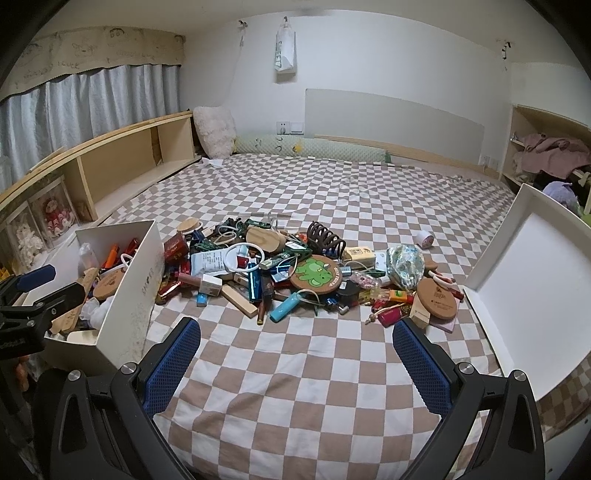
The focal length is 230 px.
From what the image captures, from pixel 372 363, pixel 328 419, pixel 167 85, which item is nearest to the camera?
pixel 328 419

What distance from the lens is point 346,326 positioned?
354 mm

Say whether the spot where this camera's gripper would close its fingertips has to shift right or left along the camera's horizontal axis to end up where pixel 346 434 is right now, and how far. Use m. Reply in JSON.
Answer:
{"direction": "right", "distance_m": 0.057}

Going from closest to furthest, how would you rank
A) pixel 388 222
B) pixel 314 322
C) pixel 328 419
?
1. pixel 328 419
2. pixel 314 322
3. pixel 388 222

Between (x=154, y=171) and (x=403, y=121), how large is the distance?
142.9 centimetres

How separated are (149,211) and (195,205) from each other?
0.593ft

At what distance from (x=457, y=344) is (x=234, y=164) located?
3.773 ft

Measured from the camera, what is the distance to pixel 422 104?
97.0 centimetres

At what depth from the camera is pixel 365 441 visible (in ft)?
0.644

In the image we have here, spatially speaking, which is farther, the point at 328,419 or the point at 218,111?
the point at 218,111

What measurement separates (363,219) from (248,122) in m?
1.072

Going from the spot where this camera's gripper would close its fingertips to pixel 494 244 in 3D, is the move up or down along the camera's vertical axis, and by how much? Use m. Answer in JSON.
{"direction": "up", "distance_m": 0.058}

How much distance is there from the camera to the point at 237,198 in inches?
30.21

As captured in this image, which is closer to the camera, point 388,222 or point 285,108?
point 388,222

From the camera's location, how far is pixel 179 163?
1038mm

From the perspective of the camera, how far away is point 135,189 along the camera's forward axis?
775 millimetres

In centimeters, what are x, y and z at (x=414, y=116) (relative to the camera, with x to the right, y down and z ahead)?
(68.2, -80.9, 102.8)

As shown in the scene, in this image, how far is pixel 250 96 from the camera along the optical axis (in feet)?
3.749

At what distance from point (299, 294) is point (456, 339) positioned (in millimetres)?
296

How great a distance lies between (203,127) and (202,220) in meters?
0.691

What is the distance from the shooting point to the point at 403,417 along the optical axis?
21.5 centimetres

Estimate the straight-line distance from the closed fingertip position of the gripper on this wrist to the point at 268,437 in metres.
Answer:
0.200

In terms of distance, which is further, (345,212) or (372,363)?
(345,212)

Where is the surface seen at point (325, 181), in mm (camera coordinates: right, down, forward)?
(110, -295, 887)

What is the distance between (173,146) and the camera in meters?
1.058

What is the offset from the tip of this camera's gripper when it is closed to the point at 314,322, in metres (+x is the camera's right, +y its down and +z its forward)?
(0.026, 0.075, 0.235)

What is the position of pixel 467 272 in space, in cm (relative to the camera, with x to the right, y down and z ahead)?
(41.7, 4.4, 44.7)
